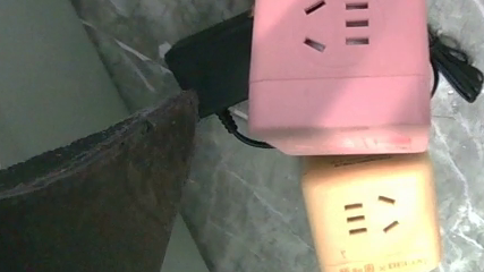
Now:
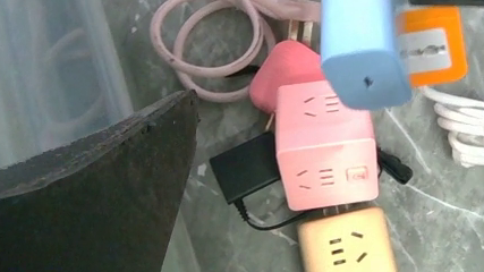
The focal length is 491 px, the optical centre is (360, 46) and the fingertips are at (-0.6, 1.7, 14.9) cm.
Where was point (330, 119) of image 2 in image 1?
[349, 62]
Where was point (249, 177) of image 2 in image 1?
[238, 82]
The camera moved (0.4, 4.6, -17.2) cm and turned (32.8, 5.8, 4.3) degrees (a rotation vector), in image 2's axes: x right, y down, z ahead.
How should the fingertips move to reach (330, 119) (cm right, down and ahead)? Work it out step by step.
Match in image 1: (349, 62)
Lens distortion: small
Corrected for the turn = (349, 62) rotated by (-32.8, -5.8, -4.3) degrees = (304, 390)
Shift in y = 390 - 119 = 271 px
Pixels from centre = 390 - 46 = 344 px
Depth = (focal length * move down - pixels from centre * move ahead) / shift = (491 * 4.6 - 344 * (-17.2)) / 271 = (2258.6 - (-5916.8)) / 271 = 8175.4 / 271 = 30.2 cm
Right of the camera = (x - centre x) * depth / focal length = (330 - 360) * 30.2 / 491 = -1.8 cm
Down from the camera = (y - centre y) * depth / focal length = (119 - 46) * 30.2 / 491 = 4.5 cm
From the fingertips = (right, down, depth) - fingertips = (-1.8, 4.5, 30.2) - (-0.6, 1.7, 14.9) = (-1.2, 2.8, 15.3) cm
Between the fingers? no
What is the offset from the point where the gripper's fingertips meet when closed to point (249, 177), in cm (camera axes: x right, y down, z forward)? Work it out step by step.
Match in image 1: (238, 82)
Lens distortion: small
Corrected for the turn = (238, 82) rotated by (-32.8, -5.8, -4.3) degrees = (159, 440)
Shift in y = 440 - 177 = 263 px
Pixels from centre = 440 - 46 = 394 px
Depth = (focal length * move down - pixels from centre * move ahead) / shift = (491 * 4.6 - 394 * (-17.2)) / 263 = (2258.6 - (-6776.8)) / 263 = 9035.4 / 263 = 34.4 cm
Right of the camera = (x - centre x) * depth / focal length = (249 - 360) * 34.4 / 491 = -7.8 cm
Down from the camera = (y - centre y) * depth / focal length = (177 - 46) * 34.4 / 491 = 9.2 cm
From the fingertips = (right, down, depth) - fingertips = (-7.8, 9.2, 34.4) - (-0.6, 1.7, 14.9) = (-7.2, 7.5, 19.5) cm
Between the fingers? no
